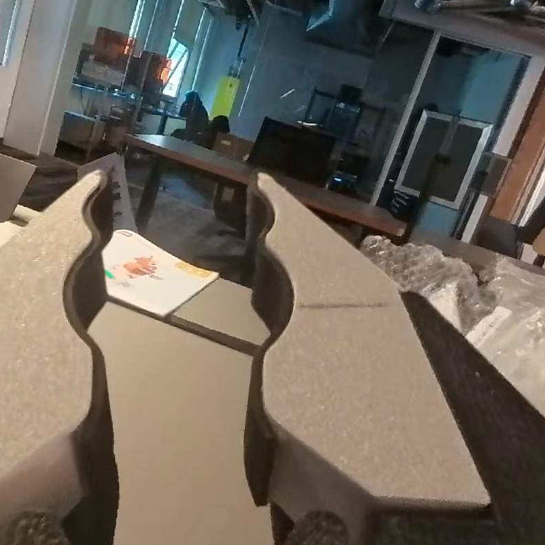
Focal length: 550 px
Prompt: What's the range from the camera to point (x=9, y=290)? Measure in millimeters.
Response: 89 mm

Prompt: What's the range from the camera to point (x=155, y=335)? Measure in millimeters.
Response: 404 mm

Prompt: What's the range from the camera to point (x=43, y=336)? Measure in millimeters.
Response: 81 mm

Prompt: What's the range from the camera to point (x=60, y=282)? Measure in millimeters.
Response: 91 mm

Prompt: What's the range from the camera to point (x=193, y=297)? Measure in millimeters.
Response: 514 mm

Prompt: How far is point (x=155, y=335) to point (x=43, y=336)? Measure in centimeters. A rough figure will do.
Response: 33 cm

